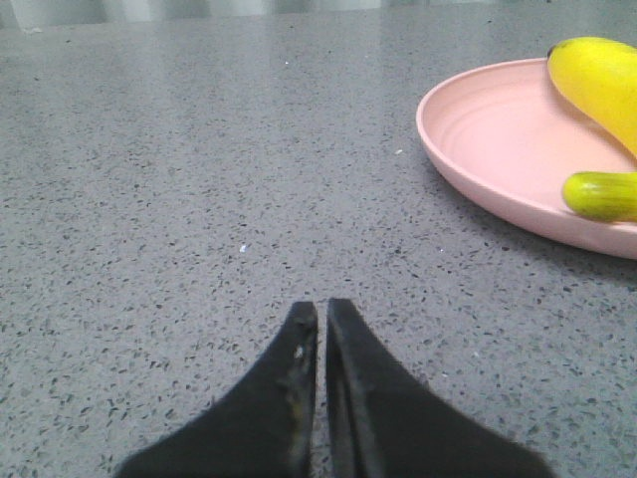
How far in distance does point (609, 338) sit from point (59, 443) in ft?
0.595

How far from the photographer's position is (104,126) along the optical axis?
13.52 inches

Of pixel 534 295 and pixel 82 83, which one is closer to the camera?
pixel 534 295

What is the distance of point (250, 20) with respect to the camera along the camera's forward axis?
604 millimetres

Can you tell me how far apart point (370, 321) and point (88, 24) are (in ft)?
1.979

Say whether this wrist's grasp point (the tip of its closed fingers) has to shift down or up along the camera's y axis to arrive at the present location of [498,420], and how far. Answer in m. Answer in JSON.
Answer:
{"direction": "down", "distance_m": 0.027}

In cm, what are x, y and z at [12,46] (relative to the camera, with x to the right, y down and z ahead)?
(-33.4, -18.8, 53.9)

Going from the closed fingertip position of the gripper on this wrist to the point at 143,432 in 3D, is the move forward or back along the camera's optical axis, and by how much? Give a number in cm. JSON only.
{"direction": "forward", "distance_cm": 3.2}

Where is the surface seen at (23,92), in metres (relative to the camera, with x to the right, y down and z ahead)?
(-0.244, -0.105, 0.410)

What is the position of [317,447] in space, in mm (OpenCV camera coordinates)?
(-1, 67, 145)

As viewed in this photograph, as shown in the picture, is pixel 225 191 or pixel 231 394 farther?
pixel 225 191

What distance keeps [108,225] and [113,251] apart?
0.023 m

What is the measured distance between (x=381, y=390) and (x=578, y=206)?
141 millimetres

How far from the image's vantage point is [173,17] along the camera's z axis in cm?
63.3

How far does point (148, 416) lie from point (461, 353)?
10.4 centimetres

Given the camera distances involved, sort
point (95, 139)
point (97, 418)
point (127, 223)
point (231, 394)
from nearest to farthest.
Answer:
1. point (231, 394)
2. point (97, 418)
3. point (127, 223)
4. point (95, 139)

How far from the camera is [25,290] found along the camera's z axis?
20.4 cm

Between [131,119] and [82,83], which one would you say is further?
[82,83]

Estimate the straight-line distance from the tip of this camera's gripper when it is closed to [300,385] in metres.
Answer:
0.042

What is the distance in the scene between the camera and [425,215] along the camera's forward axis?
23.8 centimetres

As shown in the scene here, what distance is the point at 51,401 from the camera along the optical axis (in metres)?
0.159

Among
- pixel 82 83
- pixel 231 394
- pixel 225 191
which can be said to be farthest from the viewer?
pixel 82 83

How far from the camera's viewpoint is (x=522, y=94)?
0.331 metres

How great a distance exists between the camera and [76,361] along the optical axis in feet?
0.563

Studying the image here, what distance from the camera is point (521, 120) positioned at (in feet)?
1.022

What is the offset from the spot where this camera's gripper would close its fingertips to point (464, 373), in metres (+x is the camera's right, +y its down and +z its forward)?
(0.048, 0.018, 0.046)

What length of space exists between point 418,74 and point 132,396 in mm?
344
